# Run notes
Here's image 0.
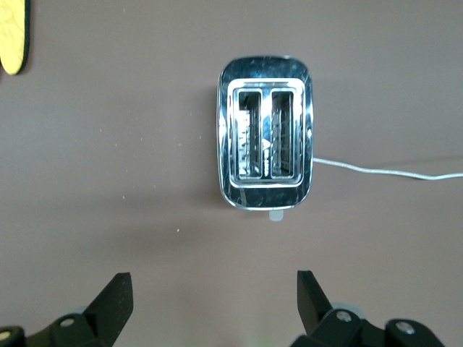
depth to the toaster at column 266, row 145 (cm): 44.8
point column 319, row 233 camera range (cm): 65.1
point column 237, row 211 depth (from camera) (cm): 64.2
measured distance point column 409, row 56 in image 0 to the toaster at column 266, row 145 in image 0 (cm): 43.4
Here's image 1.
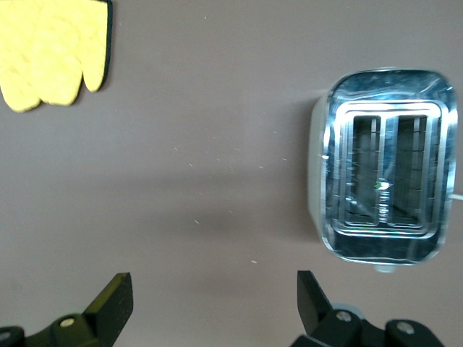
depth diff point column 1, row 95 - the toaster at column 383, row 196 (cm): 27.1
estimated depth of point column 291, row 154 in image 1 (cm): 53.5
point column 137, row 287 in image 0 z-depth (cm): 65.4
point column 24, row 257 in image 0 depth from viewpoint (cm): 64.0
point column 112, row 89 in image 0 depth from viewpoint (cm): 60.6
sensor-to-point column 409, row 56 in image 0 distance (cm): 61.4
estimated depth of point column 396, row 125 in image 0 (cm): 62.9
